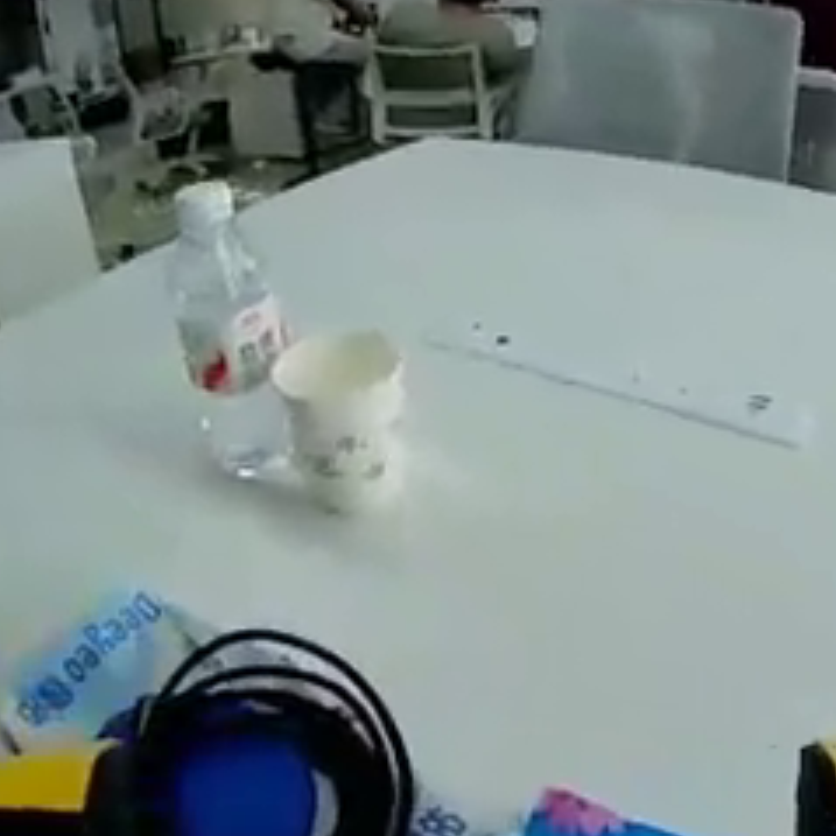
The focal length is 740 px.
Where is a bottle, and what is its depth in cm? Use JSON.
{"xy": [225, 306], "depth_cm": 39.0}
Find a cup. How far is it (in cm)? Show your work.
Pixel: (341, 386)
Edge pixels: (339, 334), (339, 508)
Apparent size = 508 - 334 = 174 px
Actual size: about 10.0 cm
Depth = focal length * actual size / apparent size = 740 * 10.0 / 174 = 42.5 cm
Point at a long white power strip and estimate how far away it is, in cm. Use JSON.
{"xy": [746, 411], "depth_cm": 48.1}
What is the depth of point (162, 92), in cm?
439.6
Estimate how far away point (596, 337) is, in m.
0.577
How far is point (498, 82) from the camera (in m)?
2.845
